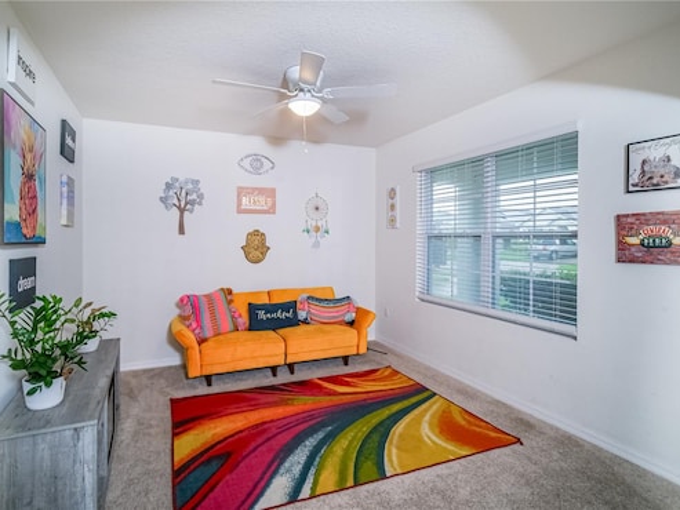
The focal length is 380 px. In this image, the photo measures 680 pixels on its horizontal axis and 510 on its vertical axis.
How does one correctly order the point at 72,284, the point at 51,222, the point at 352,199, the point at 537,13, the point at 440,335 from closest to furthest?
the point at 537,13 < the point at 51,222 < the point at 72,284 < the point at 440,335 < the point at 352,199

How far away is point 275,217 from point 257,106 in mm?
1421

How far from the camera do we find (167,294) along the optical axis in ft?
13.3

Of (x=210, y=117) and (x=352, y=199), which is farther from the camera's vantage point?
(x=352, y=199)

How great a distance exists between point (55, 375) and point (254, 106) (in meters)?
2.60

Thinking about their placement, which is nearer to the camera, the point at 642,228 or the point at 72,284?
the point at 642,228

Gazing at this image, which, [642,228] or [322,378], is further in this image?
[322,378]

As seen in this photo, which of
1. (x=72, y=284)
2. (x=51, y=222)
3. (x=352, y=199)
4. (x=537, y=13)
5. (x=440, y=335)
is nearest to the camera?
(x=537, y=13)

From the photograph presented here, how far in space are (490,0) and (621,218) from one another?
1.54 meters

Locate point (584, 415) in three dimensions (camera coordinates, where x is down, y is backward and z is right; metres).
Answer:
(1.10, -2.64, 1.67)

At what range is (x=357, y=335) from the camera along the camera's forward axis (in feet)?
13.2

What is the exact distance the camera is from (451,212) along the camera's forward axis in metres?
3.88

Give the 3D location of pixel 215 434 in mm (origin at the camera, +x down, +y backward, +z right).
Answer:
(1237, -2585, -856)

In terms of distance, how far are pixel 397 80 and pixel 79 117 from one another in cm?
300

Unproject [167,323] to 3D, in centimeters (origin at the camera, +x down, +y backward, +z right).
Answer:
(74, -405, -187)

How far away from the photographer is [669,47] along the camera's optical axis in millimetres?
2220

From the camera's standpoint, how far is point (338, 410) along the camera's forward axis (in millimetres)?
2977

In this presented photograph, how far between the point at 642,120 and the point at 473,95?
48.9 inches

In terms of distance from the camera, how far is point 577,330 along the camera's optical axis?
8.84 ft

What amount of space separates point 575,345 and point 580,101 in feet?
5.57

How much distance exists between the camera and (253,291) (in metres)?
4.39

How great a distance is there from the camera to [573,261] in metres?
2.75

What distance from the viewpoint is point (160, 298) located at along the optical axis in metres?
4.03
